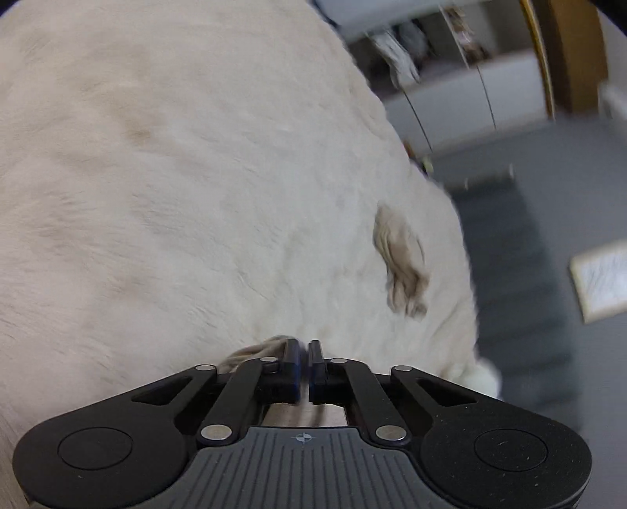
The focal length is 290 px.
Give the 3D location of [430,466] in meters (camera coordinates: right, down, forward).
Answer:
(0.027, 0.041, 0.049)

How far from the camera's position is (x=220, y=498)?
0.042 meters

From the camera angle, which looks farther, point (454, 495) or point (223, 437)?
point (223, 437)

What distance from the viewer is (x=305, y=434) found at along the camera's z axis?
0.207 feet

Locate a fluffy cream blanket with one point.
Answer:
(176, 176)

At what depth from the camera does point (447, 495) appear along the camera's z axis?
41 mm

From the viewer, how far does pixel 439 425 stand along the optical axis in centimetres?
6.2

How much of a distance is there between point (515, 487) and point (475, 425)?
25 mm

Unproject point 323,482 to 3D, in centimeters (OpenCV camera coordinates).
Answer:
(0.3, 4.0, 4.8)

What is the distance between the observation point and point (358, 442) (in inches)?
2.34

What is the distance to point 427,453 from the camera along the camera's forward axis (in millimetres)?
53

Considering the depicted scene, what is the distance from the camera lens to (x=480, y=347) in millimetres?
1334

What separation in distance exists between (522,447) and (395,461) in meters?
0.033

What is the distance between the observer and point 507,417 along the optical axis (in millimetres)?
61

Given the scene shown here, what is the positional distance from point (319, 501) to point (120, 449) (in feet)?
0.148

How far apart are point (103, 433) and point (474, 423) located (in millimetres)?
95
